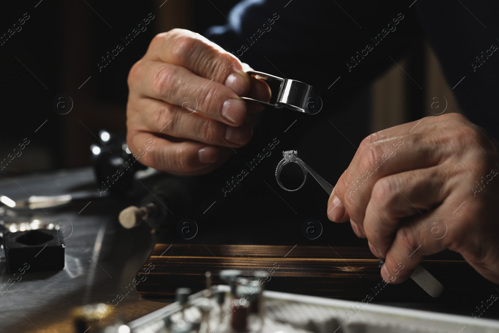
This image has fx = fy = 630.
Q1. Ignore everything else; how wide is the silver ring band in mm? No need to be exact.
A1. I'd say 20 millimeters.

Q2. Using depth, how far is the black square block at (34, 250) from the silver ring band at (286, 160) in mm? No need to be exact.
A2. ~170 millimeters

